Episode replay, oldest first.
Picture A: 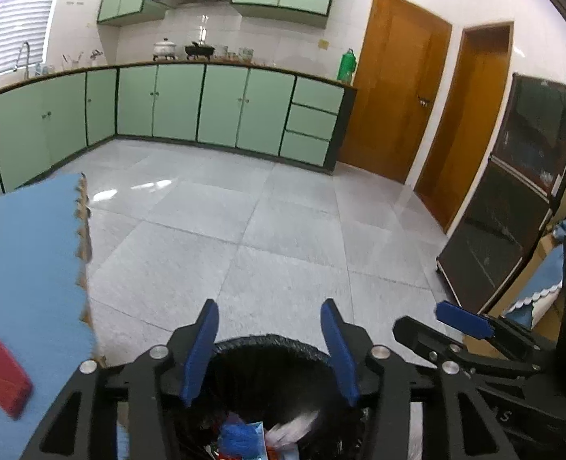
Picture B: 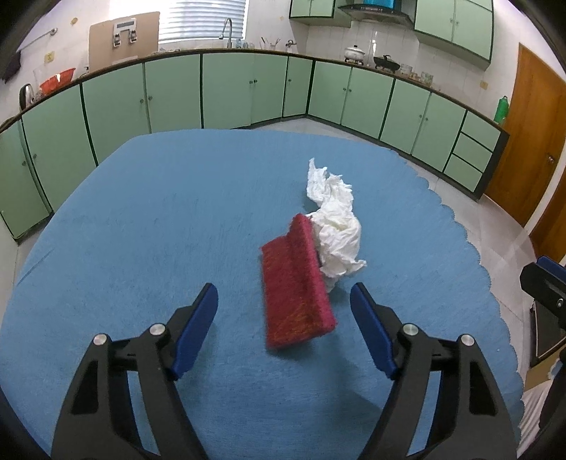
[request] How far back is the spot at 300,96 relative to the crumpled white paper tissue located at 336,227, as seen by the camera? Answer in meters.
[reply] 1.95 metres
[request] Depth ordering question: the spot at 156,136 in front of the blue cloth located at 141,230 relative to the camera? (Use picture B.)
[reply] No
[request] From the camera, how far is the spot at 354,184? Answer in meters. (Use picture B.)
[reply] 0.27 metres
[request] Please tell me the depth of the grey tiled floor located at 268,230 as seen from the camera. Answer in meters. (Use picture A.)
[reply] 1.20 metres
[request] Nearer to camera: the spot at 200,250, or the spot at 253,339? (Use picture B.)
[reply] The spot at 253,339
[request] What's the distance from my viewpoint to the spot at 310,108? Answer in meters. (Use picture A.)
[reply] 1.78 metres
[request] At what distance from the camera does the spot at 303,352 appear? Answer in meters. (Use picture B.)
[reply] 0.12 metres
